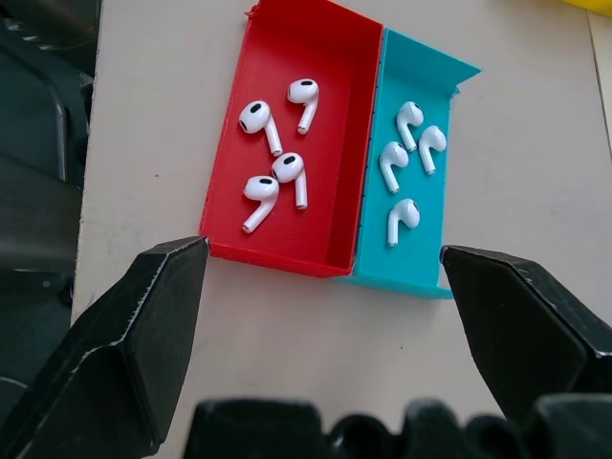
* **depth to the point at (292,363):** 19.6 cm.
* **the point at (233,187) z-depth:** 20.2 cm.
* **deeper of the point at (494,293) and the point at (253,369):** The point at (253,369).
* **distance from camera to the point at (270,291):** 20.1 cm.
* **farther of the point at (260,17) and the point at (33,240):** The point at (33,240).
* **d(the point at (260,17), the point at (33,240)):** 26.1 cm.
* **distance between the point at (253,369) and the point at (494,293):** 14.1 cm.
